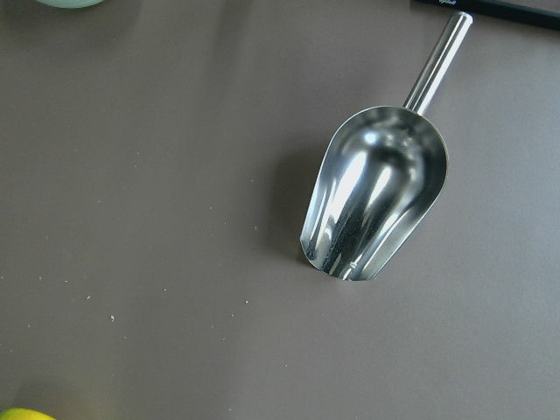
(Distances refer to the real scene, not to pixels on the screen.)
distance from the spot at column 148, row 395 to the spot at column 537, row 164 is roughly 15.4 in
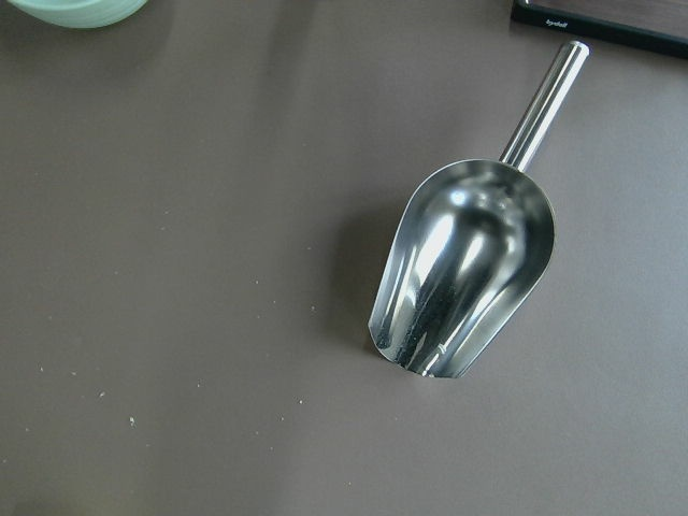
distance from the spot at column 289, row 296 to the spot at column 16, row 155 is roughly 8.9 in
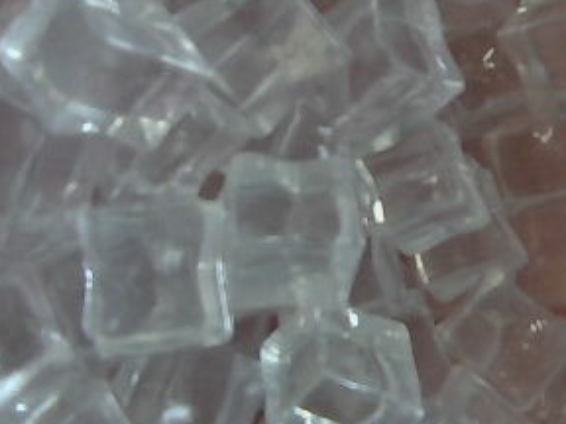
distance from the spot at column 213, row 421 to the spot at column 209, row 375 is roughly 0.3 in
